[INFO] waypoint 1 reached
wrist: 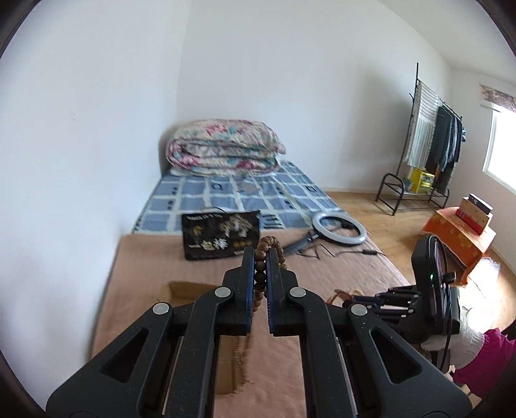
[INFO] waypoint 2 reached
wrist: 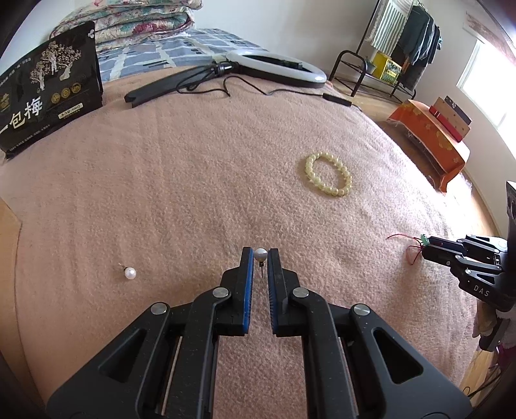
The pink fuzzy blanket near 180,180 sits 0.16 meters from the camera.
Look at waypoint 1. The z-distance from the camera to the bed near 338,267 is 0.61 meters.
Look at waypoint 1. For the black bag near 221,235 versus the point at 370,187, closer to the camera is the black bag near 221,235.
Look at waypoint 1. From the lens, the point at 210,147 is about 1.13 meters away.
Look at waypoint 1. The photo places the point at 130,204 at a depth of 0.67 meters.
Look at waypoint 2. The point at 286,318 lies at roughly 0.07 meters from the camera.
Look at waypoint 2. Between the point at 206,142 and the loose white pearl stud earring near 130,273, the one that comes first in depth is the loose white pearl stud earring near 130,273.
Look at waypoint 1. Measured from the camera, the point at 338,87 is 1.55 meters away.
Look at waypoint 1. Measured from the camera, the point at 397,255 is 1.17 meters away.
